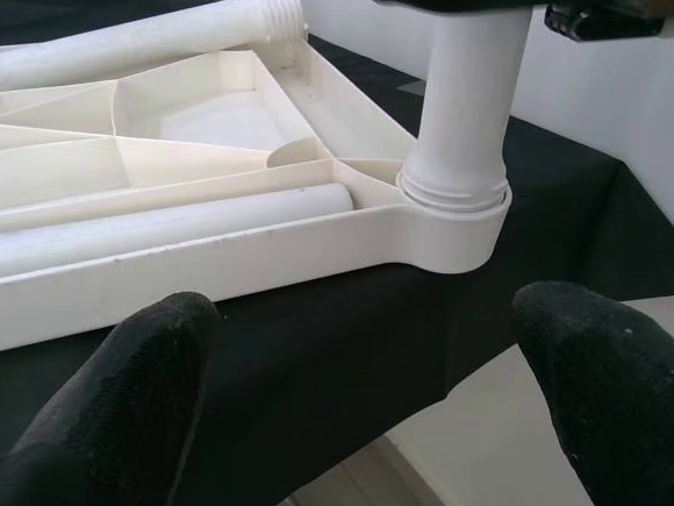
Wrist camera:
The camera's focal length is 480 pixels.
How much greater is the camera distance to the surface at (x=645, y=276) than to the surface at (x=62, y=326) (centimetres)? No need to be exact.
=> 15 centimetres.
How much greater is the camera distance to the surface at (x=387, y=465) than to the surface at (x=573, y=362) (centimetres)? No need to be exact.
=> 80 centimetres.
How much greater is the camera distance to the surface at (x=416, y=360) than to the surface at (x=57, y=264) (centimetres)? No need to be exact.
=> 7 centimetres.
